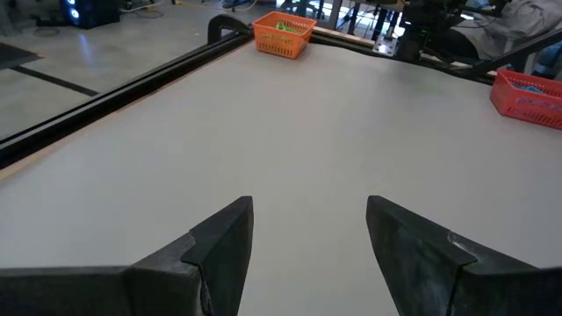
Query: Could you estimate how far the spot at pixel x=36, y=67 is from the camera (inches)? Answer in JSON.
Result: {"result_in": 82.8}
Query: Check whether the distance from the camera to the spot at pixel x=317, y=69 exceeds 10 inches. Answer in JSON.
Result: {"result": true}
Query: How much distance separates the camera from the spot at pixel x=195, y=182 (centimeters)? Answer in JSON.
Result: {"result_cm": 30.4}
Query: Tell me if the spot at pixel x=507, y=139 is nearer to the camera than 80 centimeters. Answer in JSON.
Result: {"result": true}
